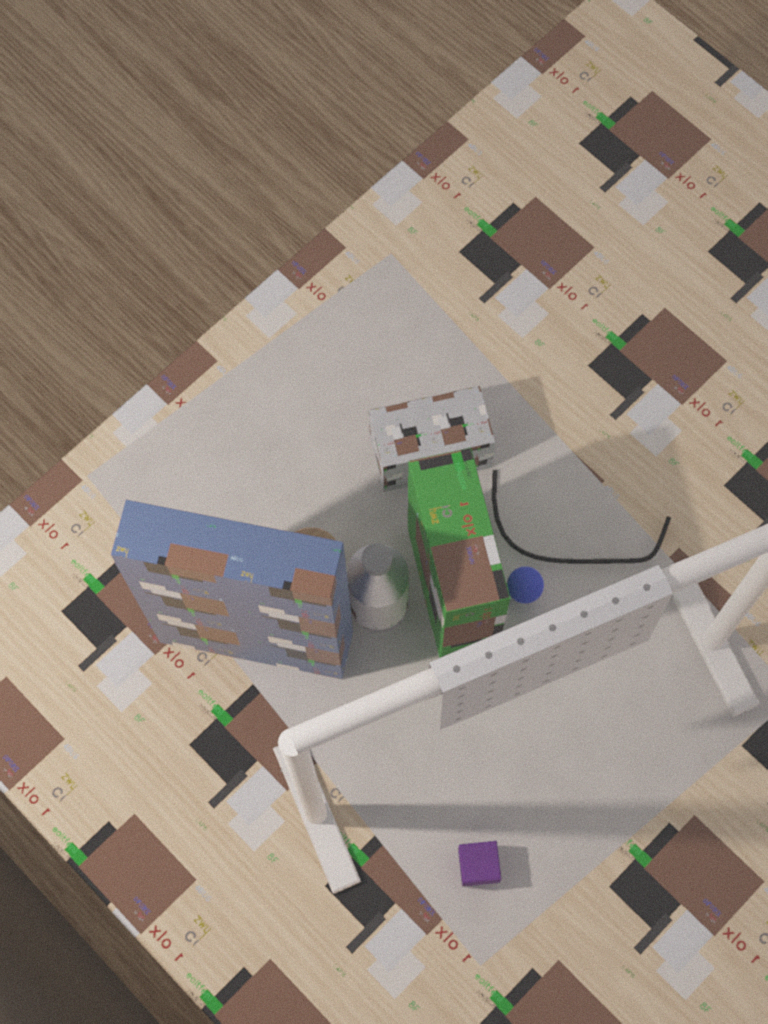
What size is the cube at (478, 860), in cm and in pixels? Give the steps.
Real span: about 4.2 cm
Opposite edges: (477, 842), (481, 884)
Span in pixels = sqrt((481 - 477)^2 + (884 - 842)^2) = 42 px
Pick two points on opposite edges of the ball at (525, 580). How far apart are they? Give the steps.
Real span: about 3.9 cm
Opposite edges: (525, 566), (525, 603)
Span in pixels = 603 - 566 = 37 px
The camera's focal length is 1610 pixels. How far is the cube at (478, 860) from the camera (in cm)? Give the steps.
Depth = focal length * real span / span in pixels = 1610 * 4.2 / 42 = 161.0 cm
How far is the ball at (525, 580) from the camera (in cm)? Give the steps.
Depth = focal length * real span / span in pixels = 1610 * 3.9 / 37 = 169.7 cm
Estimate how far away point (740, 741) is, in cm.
167.4
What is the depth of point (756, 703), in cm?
167.5
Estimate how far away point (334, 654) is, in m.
1.598
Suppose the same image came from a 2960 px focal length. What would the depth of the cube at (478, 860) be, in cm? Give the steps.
Depth = focal length * real span / span in pixels = 2960 * 4.2 / 42 = 296.0 cm
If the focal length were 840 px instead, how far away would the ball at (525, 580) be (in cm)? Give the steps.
Depth = focal length * real span / span in pixels = 840 * 3.9 / 37 = 88.5 cm
